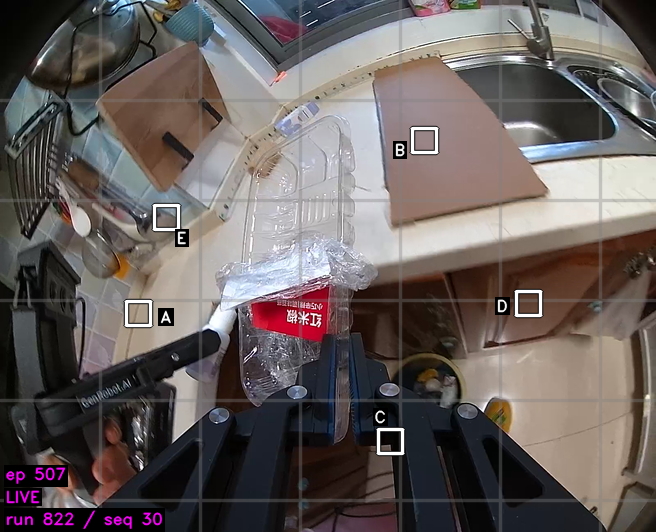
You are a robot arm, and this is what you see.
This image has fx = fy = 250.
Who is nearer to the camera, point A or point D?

point D

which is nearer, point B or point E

point B

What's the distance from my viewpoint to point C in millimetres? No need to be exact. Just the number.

64

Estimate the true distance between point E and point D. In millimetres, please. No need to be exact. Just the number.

717

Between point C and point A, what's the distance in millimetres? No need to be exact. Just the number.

837

